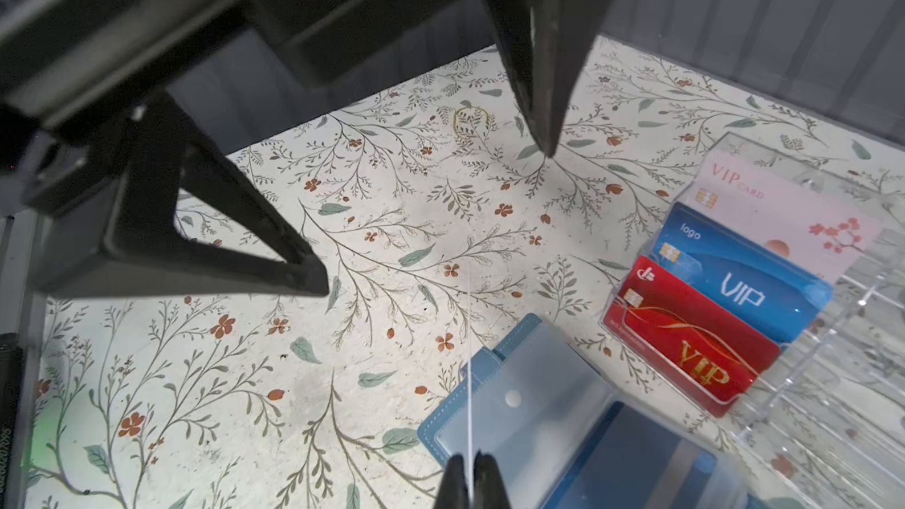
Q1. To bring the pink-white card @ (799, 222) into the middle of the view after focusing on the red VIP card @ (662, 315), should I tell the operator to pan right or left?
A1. right

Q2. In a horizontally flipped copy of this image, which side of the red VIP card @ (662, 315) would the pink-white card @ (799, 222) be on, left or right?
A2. left

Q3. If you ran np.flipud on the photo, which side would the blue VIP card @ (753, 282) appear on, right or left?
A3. right

